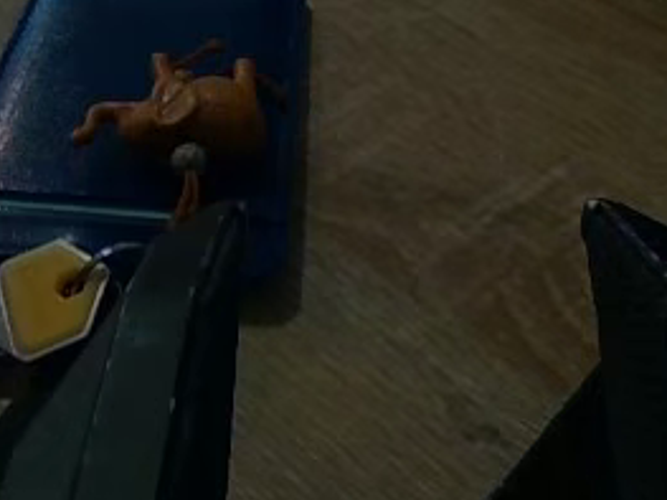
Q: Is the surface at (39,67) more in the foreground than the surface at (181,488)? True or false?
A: False
